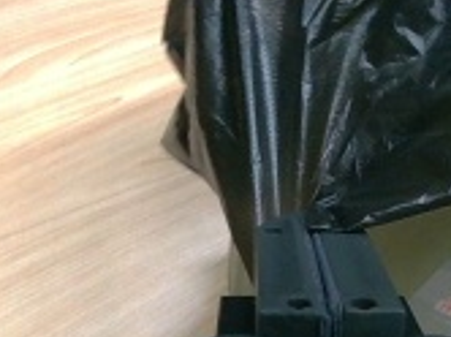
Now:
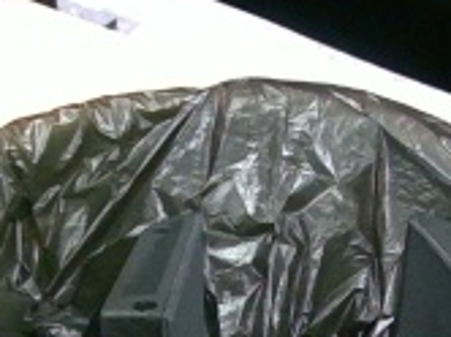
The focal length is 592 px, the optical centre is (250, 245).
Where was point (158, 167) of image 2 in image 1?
out of view
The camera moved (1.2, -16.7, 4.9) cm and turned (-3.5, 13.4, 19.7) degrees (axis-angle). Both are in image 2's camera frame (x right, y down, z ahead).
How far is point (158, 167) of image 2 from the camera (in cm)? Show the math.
In image 1: out of view, so can't triangulate
Depth ≈ 17.3 cm
